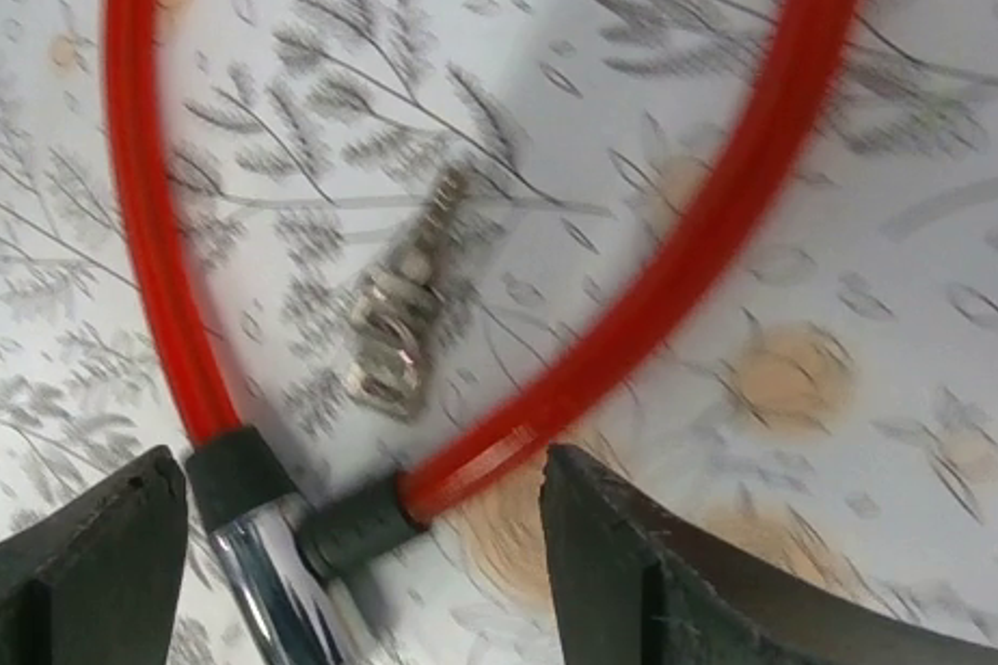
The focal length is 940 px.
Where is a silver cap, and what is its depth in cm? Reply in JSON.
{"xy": [299, 609], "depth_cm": 20.2}
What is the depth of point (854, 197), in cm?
15.8
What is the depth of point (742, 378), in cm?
17.0
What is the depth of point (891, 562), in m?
0.159
